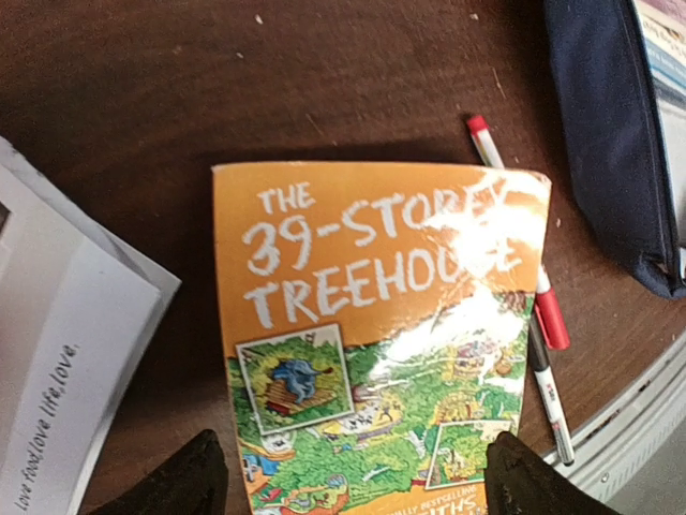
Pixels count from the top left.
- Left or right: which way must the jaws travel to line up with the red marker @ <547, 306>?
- My answer: right.
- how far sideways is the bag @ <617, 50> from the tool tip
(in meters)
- From here, 0.126 m to the right.
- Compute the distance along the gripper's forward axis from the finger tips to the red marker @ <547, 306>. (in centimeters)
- The red marker @ <547, 306> is 9.5 cm ahead.
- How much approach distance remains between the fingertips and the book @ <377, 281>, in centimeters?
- 5.6 cm along the approach axis.
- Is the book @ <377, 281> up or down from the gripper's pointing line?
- You'd move up.
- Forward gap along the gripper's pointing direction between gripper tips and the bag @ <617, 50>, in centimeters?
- Approximately 8.9 cm.
